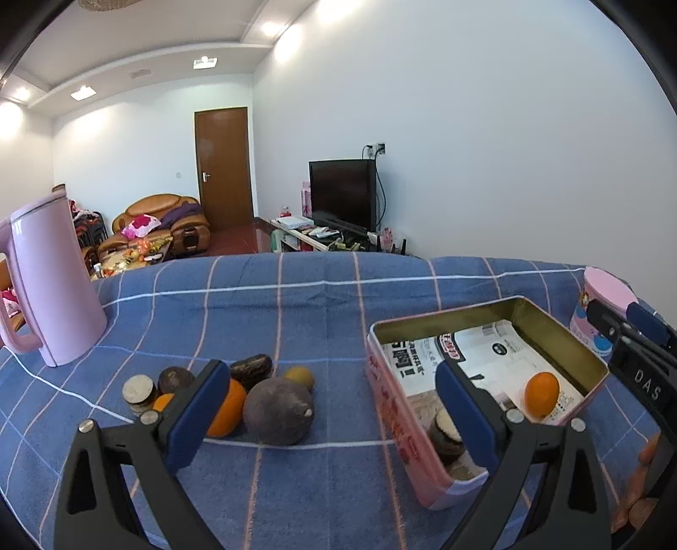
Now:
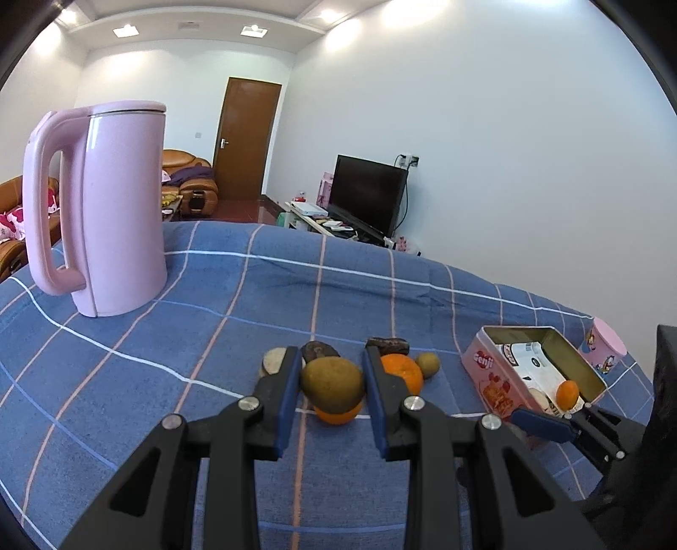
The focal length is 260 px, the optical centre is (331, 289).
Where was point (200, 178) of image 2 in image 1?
[188, 216]
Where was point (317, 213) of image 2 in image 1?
[303, 224]
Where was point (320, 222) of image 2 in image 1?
[306, 232]
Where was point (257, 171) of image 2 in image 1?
[245, 195]
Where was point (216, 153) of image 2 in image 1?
[200, 188]
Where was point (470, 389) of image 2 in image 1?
[364, 408]
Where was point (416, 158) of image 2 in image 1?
[382, 144]
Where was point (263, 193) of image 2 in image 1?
[256, 215]
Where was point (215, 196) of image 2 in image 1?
[207, 230]
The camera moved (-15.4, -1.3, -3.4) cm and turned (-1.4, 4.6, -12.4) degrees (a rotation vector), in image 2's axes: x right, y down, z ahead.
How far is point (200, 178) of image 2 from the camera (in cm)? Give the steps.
Match in image 1: (188, 216)
Lens distortion: too large to triangulate
Depth by eye: about 277.2 cm
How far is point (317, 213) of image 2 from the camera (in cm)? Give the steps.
Match in image 1: (303, 224)
Lens distortion: small
With the camera's turn undone = (303, 224) rotated by (1.4, -4.6, 12.4) degrees = (297, 210)
Disparity in x = 297 - 317 = -20 px
Pixels from centre = 297 - 331 = -34 px
Depth = (focal length * move right - pixels from centre * move ahead) / disparity = (260 * (-15.4) - (-34) * (-3.4)) / (-20) = (-4004 - 115.6) / (-20) = -4119.6 / (-20) = 206.0 cm
